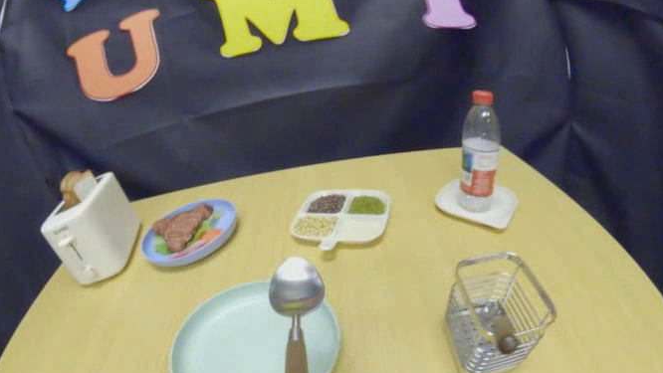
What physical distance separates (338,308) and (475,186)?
1.058 ft

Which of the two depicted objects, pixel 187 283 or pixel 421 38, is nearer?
pixel 187 283

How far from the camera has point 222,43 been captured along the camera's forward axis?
79.5 centimetres

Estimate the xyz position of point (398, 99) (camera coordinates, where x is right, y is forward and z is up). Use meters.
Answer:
(0.200, 0.919, 0.305)

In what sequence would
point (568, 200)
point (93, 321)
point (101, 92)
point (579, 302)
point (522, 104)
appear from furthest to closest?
1. point (522, 104)
2. point (101, 92)
3. point (568, 200)
4. point (93, 321)
5. point (579, 302)

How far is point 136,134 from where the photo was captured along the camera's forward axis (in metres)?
0.841

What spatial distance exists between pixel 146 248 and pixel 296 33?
74.3cm

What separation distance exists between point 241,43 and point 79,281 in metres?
0.797

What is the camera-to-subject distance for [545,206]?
0.520 m

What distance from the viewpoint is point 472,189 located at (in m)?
0.510

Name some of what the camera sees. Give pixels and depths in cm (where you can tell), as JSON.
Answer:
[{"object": "spoon", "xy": [296, 321]}, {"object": "wire cutlery holder", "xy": [497, 314]}, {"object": "empty plate", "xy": [231, 352], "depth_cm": 31.2}]

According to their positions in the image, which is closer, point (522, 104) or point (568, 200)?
point (568, 200)

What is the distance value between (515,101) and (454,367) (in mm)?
956

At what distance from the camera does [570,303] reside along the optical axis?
0.305m

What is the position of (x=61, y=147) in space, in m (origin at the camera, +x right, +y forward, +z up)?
(-0.869, 0.769, 0.215)

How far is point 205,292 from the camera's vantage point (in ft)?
1.396

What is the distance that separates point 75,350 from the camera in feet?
1.016

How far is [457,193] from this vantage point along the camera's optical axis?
582 mm
